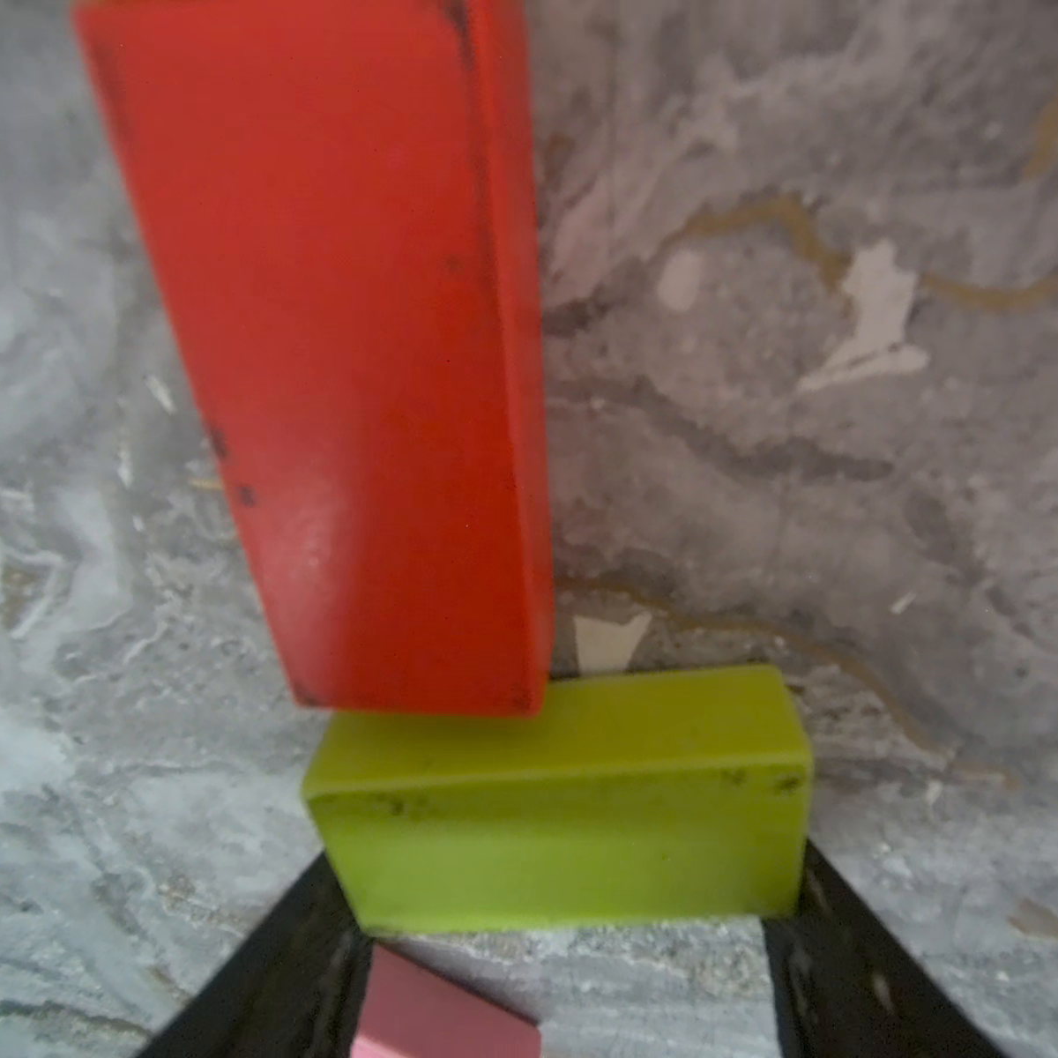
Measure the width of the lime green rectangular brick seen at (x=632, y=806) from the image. Roughly 1.2 in.
